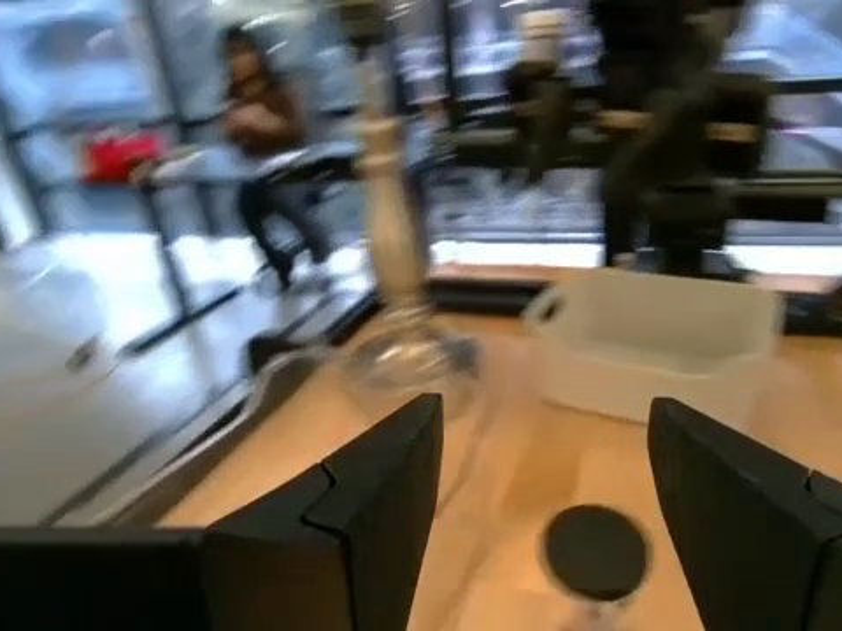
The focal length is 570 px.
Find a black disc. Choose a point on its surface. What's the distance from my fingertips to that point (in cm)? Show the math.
Where the fingertips would meet: pixel (543, 420), depth ≈ 11.0 cm
Black disc: pixel (597, 551), depth ≈ 23.7 cm
Forward = object depth - fingertip depth = 23.7 - 11.0 = 12.7 cm
Right of the fingertips ≈ 3.4 cm
Down from the fingertips ≈ 7.7 cm
Distance = sqrt(forward^2 + right^2 + down^2) = sqrt(12.7^2 + 3.4^2 + 7.7^2) = 15.2 cm
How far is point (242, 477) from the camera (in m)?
0.45
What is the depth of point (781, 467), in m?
0.07
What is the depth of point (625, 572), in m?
0.23
